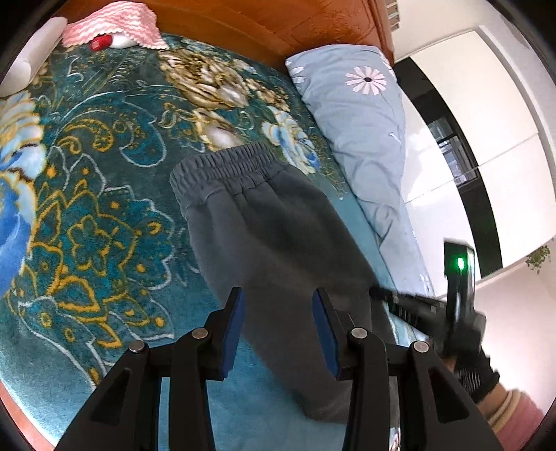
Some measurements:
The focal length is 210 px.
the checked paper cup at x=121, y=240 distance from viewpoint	checked paper cup not visible
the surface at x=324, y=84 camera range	52.7 centimetres
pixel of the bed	x=104, y=214
